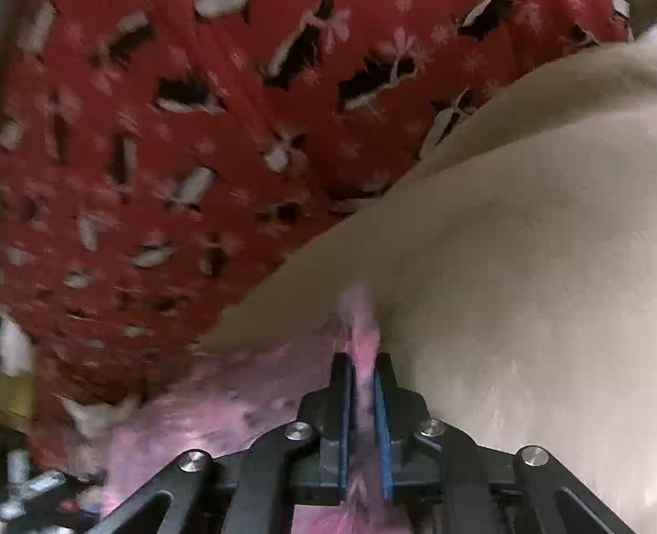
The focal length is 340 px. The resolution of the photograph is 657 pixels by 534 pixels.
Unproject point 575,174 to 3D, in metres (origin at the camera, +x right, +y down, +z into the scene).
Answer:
(0.081, -0.031, 0.088)

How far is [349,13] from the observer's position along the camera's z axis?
0.456ft

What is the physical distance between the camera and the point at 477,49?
0.151 m

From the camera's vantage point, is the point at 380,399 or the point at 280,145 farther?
the point at 280,145

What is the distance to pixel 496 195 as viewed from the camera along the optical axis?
0.356 ft

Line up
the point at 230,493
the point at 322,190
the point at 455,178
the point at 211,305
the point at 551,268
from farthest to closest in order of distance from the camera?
1. the point at 211,305
2. the point at 322,190
3. the point at 455,178
4. the point at 551,268
5. the point at 230,493

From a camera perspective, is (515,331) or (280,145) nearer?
(515,331)

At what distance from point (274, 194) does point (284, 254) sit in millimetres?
61

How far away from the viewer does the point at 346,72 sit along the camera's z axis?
0.165m

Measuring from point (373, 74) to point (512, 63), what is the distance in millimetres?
85

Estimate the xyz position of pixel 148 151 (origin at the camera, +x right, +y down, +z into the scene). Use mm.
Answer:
(-117, -74, 190)

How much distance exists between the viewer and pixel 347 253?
156 mm

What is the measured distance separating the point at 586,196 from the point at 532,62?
129 millimetres

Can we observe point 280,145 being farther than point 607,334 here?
Yes

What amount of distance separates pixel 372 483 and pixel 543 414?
0.177 feet

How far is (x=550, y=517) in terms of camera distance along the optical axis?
0.044 meters

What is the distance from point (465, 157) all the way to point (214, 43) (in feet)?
0.458

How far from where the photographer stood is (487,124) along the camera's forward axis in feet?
0.418

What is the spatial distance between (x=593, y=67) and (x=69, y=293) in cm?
44.5

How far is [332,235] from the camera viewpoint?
0.553 feet

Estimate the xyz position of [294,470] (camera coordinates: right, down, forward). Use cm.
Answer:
(-0.9, 4.8, 7.1)

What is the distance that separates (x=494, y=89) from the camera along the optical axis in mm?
169

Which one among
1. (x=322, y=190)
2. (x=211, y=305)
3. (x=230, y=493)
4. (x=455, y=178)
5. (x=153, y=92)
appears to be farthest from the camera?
(x=211, y=305)
